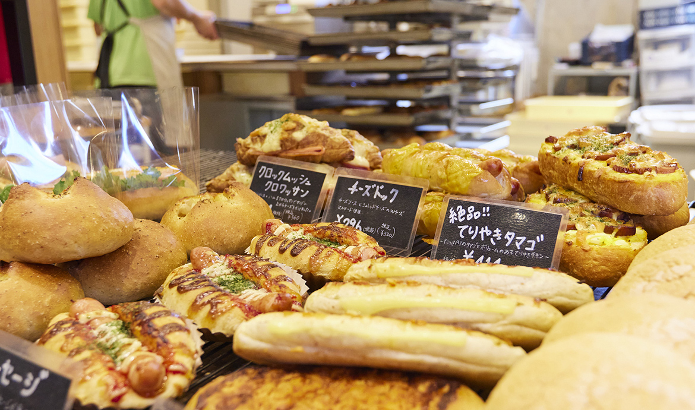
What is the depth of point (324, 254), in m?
0.496
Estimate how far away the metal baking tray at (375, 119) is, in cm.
142.9
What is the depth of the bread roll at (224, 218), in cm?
55.4
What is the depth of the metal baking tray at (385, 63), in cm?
138.1
